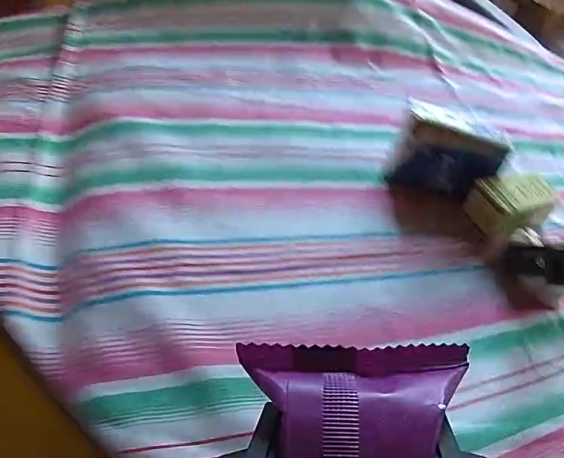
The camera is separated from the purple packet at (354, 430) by 9.0 cm.
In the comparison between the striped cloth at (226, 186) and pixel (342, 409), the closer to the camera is pixel (342, 409).
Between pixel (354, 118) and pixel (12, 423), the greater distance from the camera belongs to pixel (354, 118).
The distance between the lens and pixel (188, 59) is 36.9 cm.
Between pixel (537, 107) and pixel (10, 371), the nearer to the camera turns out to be pixel (10, 371).
